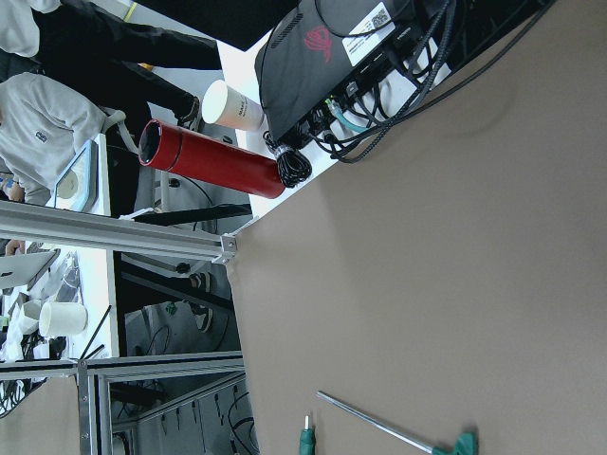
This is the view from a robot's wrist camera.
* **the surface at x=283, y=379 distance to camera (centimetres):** 55.2
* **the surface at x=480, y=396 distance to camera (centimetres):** 38.5
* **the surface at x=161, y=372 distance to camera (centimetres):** 106.3
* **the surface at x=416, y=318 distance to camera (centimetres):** 43.8
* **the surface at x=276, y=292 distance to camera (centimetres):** 58.2
